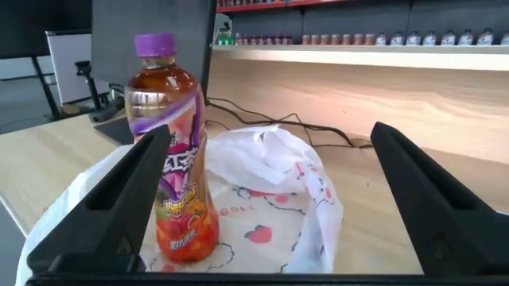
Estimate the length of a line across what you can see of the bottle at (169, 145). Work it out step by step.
True span ≈ 20.9 cm
Edge pixels: (155, 33), (184, 262)
Span in pixels = sqrt((184 - 155)^2 + (262 - 33)^2) = 231 px
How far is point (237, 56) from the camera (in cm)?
53.2
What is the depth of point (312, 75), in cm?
55.8
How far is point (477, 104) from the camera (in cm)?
40.7
